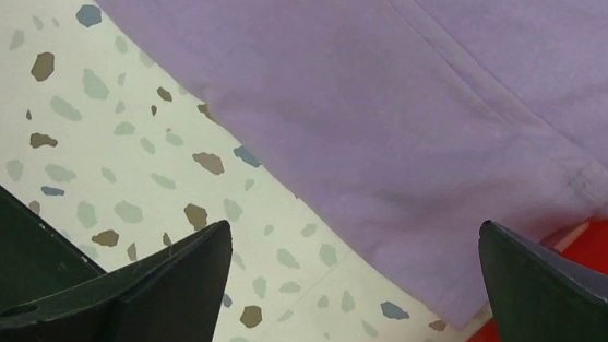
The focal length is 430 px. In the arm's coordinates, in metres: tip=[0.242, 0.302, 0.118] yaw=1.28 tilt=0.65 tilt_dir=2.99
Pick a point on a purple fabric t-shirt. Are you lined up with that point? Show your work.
Purple fabric t-shirt: at (438, 72)
Going straight down, the gripper lands at: (376, 169)
Offset right in the picture: about 0.034 m
Offset up in the picture: about 0.055 m
Picture right, in the arm's axes = (cos(yaw), sin(yaw)) = (cos(1.28), sin(1.28)) = (0.287, 0.958)
Picture up, in the arm's axes = (-sin(yaw), cos(yaw)) = (-0.958, 0.287)
Move = offset right * picture right + offset up * picture up = 0.034 * (0.287, 0.958) + 0.055 * (-0.958, 0.287) = (-0.043, 0.048) m
New position = tip + move = (0.242, 0.302) + (-0.043, 0.048) = (0.199, 0.350) m
Distance to move = sqrt((-0.043)^2 + 0.048^2) = 0.064 m
Lined up (within 0.02 m)? 0.064 >= 0.02, so no
